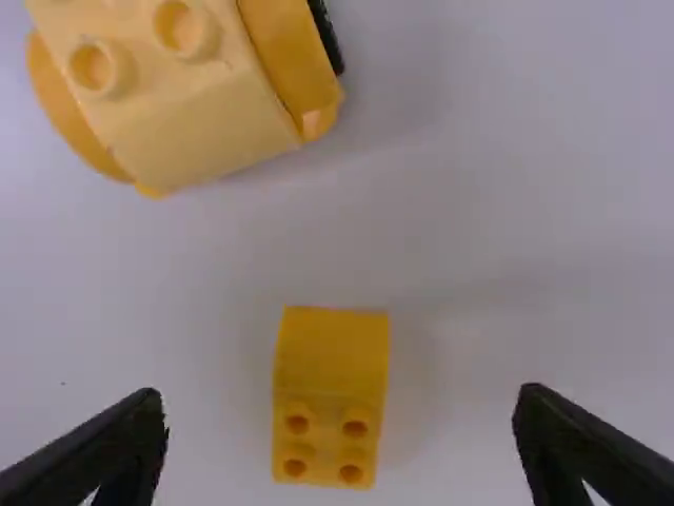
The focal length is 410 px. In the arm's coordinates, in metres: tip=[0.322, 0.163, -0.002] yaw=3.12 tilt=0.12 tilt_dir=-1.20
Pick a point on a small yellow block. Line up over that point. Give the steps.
Small yellow block: at (332, 396)
Where the gripper would land: (343, 375)
Offset right in the image ≈ -0.003 m
Offset up in the image ≈ -0.005 m
Image right, in the arm's axes = (cos(yaw), sin(yaw)) = (cos(3.12), sin(3.12)) = (-1.000, 0.022)
Image up, in the arm's axes = (-sin(yaw), cos(yaw)) = (-0.022, -1.000)
Move = offset right × image right + offset up × image up = -0.003 × (-1.000, 0.022) + (-0.005) × (-0.022, -1.000) = (0.003, 0.005) m
Goal = tip + move = (0.322, 0.163) + (0.003, 0.005) = (0.325, 0.168) m
Length of the move = √(0.003² + 0.005²) = 0.006 m
Lined up before the move (within 0.02 m)? 0.006 < 0.02, so yes
